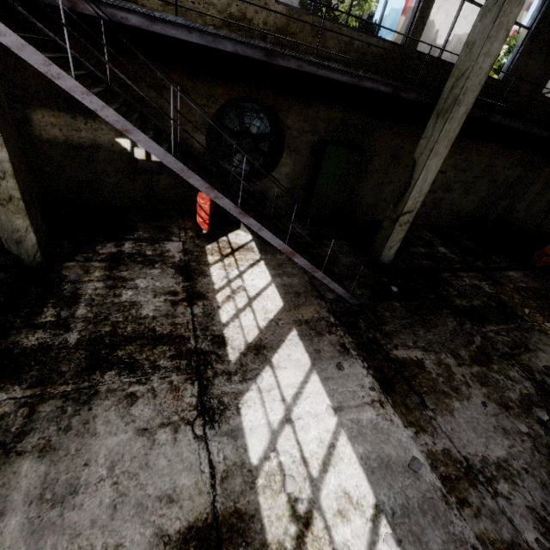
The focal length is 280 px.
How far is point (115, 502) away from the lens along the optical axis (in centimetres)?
268

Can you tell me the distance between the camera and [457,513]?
125 inches

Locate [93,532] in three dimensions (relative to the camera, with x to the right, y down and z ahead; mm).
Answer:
(-1642, 2325, 2484)

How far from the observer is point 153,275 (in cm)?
550

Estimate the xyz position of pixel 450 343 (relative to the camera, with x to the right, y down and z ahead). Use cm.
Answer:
(359, 139, 561)

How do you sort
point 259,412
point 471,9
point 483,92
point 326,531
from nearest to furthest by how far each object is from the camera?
point 326,531 → point 259,412 → point 483,92 → point 471,9

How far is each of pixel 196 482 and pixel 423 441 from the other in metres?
3.02

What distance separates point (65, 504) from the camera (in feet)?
8.52

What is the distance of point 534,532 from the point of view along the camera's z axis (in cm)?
317

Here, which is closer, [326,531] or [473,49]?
[326,531]

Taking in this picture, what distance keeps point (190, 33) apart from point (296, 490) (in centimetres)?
635

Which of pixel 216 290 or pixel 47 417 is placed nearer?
pixel 47 417

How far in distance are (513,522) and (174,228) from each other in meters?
7.88

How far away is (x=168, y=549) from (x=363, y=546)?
190cm

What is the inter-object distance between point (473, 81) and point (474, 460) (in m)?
6.58

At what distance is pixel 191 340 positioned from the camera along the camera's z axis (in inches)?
173

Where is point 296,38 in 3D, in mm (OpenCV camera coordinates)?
(501, -5630, 6539)

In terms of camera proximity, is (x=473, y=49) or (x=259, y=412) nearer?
(x=259, y=412)

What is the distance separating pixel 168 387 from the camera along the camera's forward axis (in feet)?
12.2

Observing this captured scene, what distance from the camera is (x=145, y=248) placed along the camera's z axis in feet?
20.3

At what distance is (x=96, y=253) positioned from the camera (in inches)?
225

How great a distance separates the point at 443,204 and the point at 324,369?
10.1 meters

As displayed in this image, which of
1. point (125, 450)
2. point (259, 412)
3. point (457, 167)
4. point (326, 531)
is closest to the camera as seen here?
point (326, 531)
